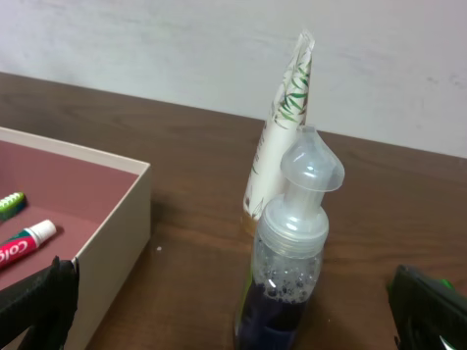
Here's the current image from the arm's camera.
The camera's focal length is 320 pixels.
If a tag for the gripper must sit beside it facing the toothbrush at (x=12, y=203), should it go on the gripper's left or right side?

left

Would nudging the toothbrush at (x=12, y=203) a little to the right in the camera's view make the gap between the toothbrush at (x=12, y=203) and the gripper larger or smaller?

smaller

